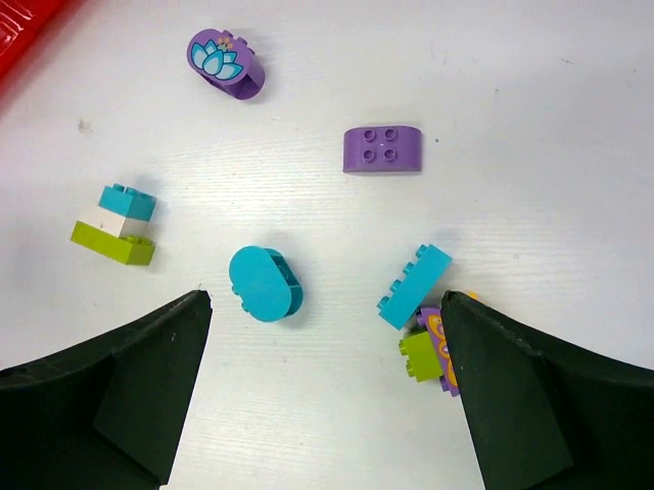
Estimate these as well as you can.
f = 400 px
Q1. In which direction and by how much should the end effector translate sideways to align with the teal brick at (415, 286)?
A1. Maybe 6.4 cm to the right.

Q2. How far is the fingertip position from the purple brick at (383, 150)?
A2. Approximately 19.0 cm.

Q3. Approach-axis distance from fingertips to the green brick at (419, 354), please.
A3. Approximately 4.4 cm.

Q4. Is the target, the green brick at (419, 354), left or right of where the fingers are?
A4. Right, no doubt.

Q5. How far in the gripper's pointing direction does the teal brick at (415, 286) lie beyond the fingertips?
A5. That'd be 8.2 cm.

